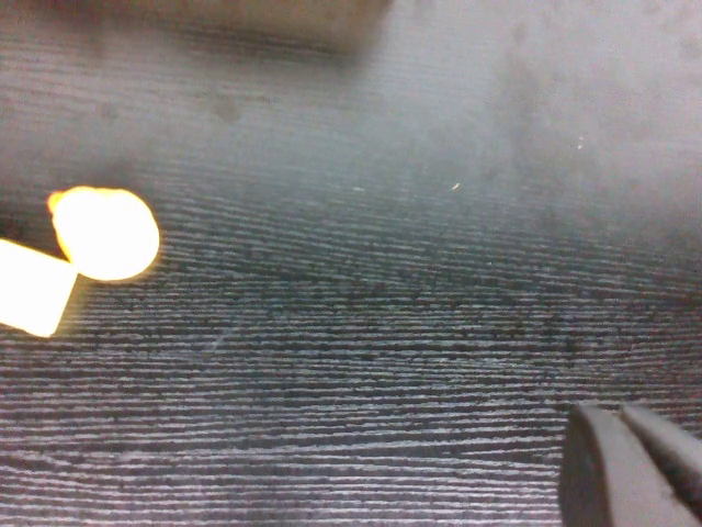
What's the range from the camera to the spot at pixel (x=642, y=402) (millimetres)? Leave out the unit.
430
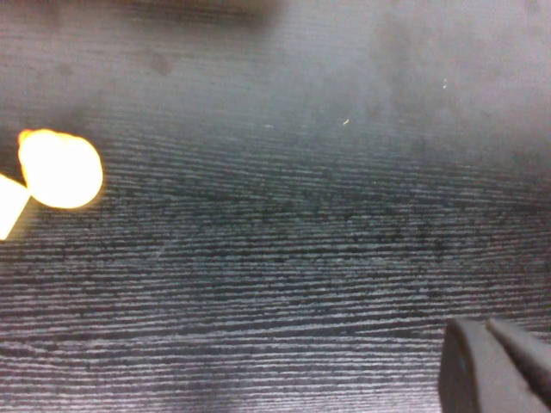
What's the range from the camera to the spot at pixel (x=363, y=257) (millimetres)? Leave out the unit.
405
